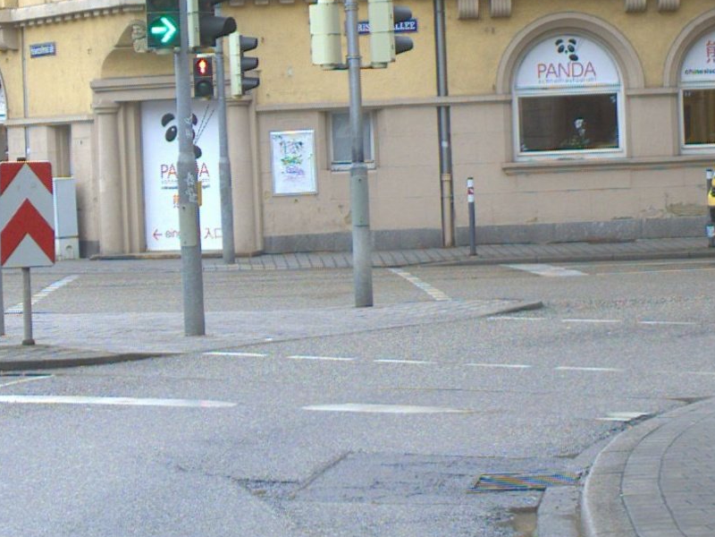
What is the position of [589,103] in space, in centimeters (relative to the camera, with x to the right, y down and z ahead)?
(378, -267, 5019)

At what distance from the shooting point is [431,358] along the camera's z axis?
21.6 metres

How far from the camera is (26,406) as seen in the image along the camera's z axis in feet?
58.4

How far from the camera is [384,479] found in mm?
14128

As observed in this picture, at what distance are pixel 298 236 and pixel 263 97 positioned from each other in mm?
2000

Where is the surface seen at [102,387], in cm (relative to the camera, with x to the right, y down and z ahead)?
(-161, 75, 1930)

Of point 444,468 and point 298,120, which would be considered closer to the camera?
point 444,468

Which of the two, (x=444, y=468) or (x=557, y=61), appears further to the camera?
(x=557, y=61)

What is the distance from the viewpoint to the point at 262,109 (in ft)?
141

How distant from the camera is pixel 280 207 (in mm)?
42975

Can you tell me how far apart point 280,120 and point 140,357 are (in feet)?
71.1

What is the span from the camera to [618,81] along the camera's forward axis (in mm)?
43419

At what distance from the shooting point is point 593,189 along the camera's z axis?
1698 inches

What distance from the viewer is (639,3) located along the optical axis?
1694 inches

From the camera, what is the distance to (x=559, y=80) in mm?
43405

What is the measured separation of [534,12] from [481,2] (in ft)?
2.50

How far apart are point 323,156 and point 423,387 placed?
23.3m

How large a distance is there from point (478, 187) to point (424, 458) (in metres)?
27.7

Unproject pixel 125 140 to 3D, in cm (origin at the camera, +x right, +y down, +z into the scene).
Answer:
(-336, -185, 4422)

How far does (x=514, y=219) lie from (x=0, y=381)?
23661mm
